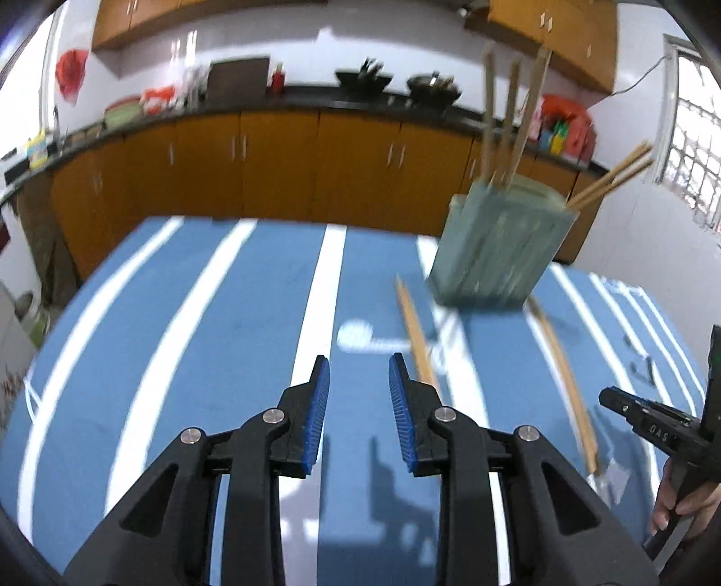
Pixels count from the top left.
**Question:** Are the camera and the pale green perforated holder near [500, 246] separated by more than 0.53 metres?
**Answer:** no

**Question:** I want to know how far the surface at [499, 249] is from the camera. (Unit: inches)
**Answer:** 9.7 inches

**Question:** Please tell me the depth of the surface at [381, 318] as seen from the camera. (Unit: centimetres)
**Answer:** 27.8 centimetres

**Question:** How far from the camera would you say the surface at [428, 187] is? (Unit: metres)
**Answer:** 1.351 metres

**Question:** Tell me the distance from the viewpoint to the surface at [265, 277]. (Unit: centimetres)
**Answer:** 30.2 centimetres

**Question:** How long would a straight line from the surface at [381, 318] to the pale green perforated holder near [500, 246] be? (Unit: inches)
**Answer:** 5.5 inches

